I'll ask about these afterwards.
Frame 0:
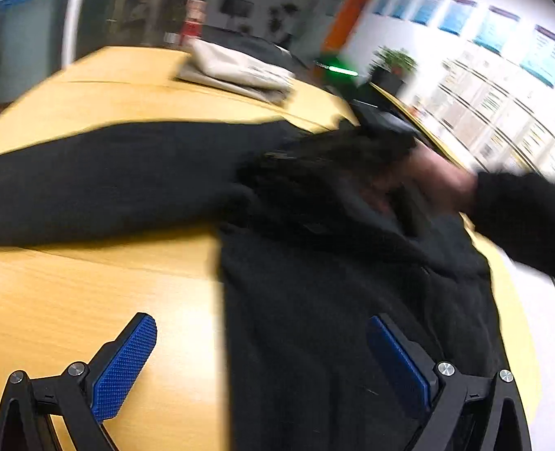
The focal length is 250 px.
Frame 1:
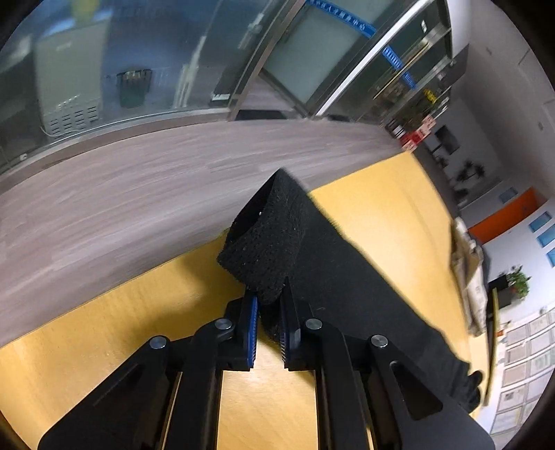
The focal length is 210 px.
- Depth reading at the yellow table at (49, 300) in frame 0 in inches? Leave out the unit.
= 4.6
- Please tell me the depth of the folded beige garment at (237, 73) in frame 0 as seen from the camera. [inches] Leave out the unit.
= 18.4
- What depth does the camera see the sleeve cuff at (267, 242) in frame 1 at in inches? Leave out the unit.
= 4.7
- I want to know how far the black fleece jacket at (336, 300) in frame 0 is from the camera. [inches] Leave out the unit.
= 7.9
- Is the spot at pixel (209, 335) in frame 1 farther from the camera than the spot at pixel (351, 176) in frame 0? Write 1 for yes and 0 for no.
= 0
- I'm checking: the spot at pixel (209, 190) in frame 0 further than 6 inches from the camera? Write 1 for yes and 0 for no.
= 1
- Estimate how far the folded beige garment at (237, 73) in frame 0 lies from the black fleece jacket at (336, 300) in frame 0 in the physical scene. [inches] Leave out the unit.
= 19.1
